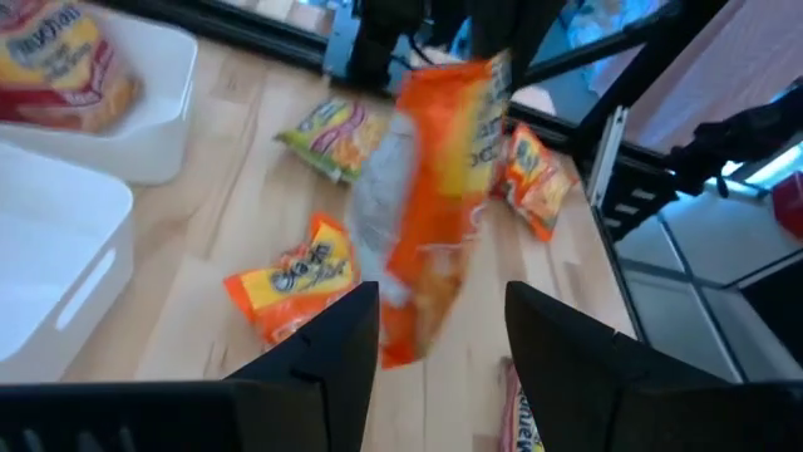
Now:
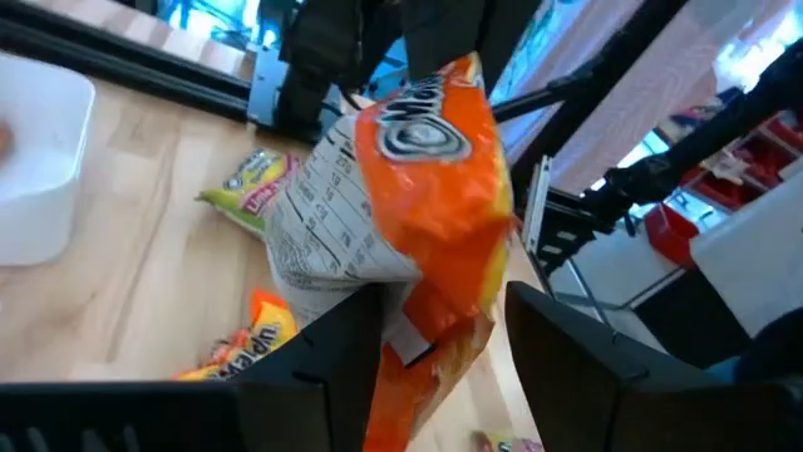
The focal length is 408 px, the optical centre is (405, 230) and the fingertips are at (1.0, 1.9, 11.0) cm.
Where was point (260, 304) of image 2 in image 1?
[318, 226]
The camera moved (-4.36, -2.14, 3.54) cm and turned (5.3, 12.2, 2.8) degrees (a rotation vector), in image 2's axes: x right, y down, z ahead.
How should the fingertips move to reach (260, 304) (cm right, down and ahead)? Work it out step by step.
In image 1: (318, 226)
Lens distortion: small
With the camera's turn undone = (318, 226) rotated by (-5.3, -12.2, -2.8) degrees = (222, 272)
Parallax in x = 222 - 260 = -38 px
Pixels from centre = 222 - 405 = -183 px
Depth = (focal length · move right - pixels from centre · move ahead) / parallax = (408 · (-4.36) - (-183) · 3.54) / (-38) = (-1778.88 - (-647.82)) / (-38) = -1131.06 / (-38) = 29.8 cm
Right of the camera = (x - centre x) · depth / focal length = (260 - 405) · 29.8 / 408 = -10.6 cm
Down from the camera = (y - centre y) · depth / focal length = (304 - 230) · 29.8 / 408 = 5.4 cm
Offset = (right, down, depth) - fingertips = (-10.6, 5.4, 29.8) - (1.0, 1.9, 11.0) = (-11.6, 3.5, 18.8) cm
Between the fingers? no
